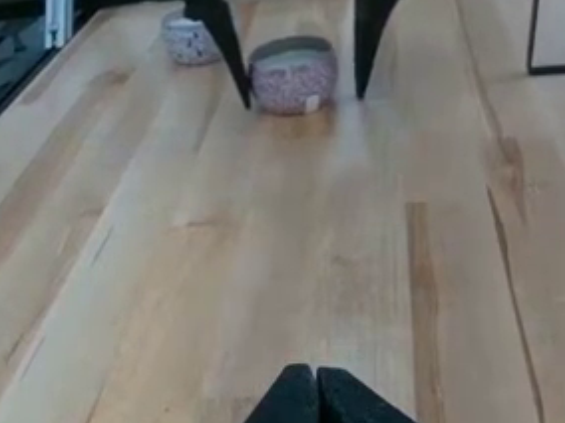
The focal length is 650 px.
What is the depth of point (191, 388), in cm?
27.5
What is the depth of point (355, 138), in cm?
41.4
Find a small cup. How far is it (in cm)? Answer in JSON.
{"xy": [293, 62], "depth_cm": 43.4}
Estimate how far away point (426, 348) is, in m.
0.272
